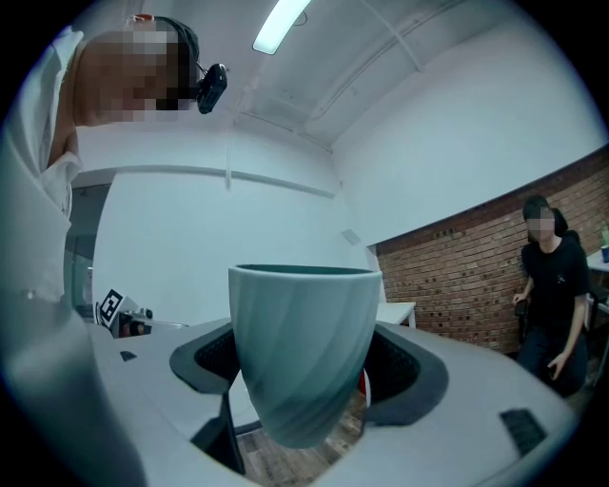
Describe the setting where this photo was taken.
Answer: It's an indoor room with plain white walls, a section of brick wall and a ceiling light.
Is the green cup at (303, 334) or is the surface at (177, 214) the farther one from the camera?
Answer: The surface at (177, 214).
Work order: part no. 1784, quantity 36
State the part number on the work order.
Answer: The part number on the work order is 1784.
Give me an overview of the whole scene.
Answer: A pale green container with slanting ridges is in the middle, between the dark jaws of a gripper. A person in white leans in at the left wearing a device on their head, while another person in a black T-shirt is at the right in front of a brick wall. Both faces are pixelated.
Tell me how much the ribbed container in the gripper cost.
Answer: The photo doesn't show a price, so I can't tell what it cost.
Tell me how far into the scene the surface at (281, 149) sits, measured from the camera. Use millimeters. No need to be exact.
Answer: 1453 millimeters.
